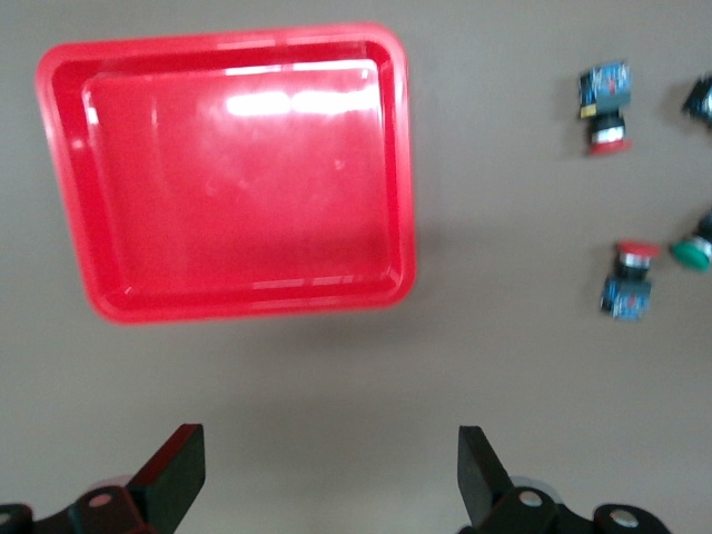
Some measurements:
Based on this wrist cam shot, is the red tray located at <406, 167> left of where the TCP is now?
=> no
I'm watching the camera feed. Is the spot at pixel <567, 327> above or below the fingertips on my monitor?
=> above
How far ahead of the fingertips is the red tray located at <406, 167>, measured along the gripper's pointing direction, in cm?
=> 25.8
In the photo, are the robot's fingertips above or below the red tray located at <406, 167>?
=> below
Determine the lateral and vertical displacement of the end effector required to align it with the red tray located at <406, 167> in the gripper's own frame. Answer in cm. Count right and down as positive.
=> (5.5, -13.9)
